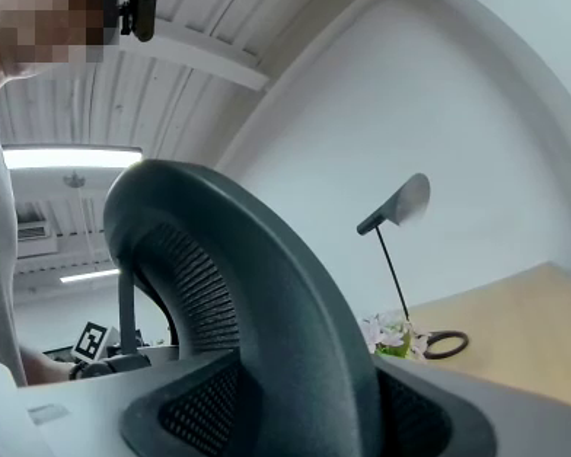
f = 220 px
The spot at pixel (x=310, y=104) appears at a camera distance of 145.9 centimetres.
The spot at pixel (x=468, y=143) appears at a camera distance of 80.9 centimetres.
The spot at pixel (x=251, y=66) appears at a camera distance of 167.2 centimetres.
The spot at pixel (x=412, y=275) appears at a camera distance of 104.5 centimetres.
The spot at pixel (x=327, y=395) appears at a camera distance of 6.0 centimetres.
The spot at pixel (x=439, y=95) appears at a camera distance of 87.7 centimetres.
